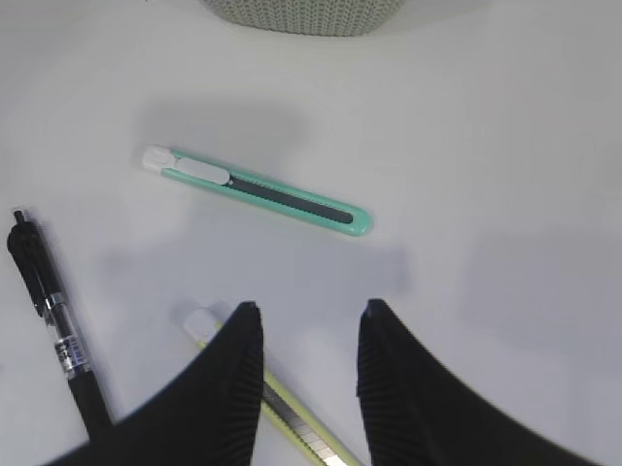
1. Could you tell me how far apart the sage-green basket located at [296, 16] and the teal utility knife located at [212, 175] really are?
4.0 inches
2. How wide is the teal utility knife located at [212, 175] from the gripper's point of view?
0.6 inches
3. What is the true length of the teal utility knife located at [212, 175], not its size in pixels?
5.1 inches
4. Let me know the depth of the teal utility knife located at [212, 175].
10.2 inches
